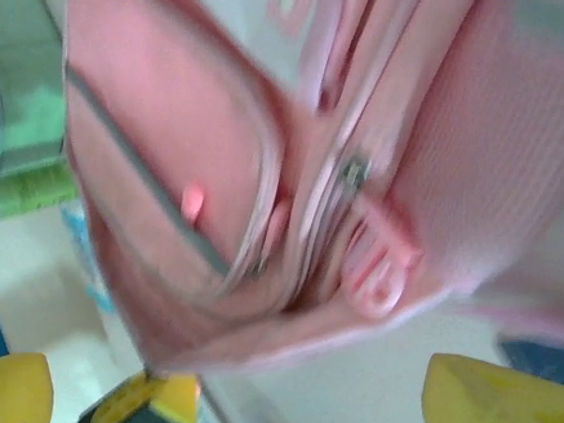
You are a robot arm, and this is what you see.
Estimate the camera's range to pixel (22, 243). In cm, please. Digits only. 73.7
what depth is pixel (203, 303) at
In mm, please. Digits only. 298
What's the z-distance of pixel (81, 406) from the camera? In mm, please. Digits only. 764
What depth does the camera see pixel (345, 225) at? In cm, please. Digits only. 20.3
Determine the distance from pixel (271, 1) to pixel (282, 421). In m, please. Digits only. 0.321
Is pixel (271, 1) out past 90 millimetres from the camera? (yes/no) yes
